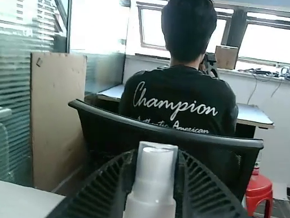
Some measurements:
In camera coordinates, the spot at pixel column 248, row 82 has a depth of 2.12m.
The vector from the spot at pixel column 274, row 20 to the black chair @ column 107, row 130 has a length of 2.03m.
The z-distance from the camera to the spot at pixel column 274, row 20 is 2.09m.
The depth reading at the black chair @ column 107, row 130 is 0.64m.
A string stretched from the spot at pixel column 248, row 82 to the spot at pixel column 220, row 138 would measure 1.73m.
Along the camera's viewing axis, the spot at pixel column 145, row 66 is 2.23m out.
